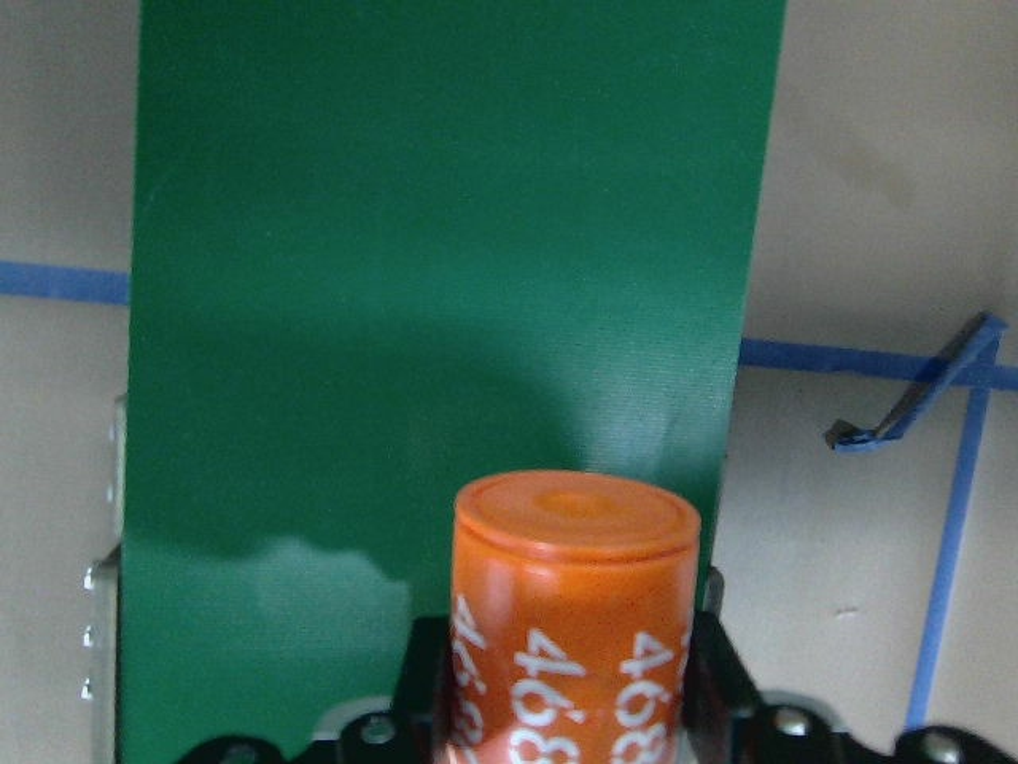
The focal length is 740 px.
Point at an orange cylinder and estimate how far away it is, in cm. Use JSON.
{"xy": [575, 564], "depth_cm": 12.5}
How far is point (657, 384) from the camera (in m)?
0.19
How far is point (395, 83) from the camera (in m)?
0.17
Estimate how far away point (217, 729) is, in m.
0.18
